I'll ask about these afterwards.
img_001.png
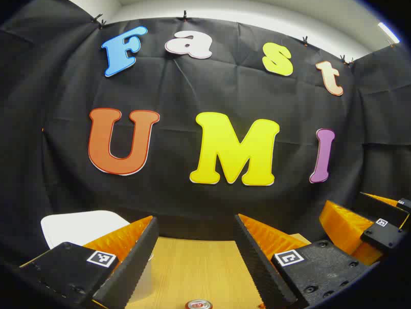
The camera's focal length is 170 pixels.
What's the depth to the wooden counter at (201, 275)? Around 16.0 in.
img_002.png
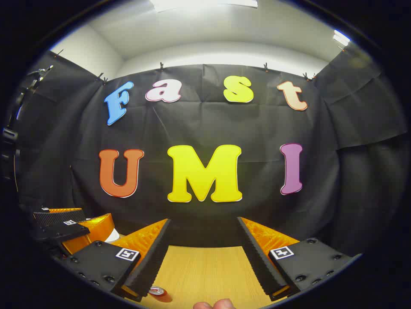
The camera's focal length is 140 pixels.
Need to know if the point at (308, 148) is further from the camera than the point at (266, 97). No.
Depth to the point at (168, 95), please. 29.7 in, roughly.
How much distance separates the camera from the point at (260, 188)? Estimated at 23.9 in.
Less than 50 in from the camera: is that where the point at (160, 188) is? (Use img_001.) Yes.
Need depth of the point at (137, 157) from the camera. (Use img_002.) About 25.3 in.
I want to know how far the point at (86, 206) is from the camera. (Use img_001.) Close to 21.6 in.
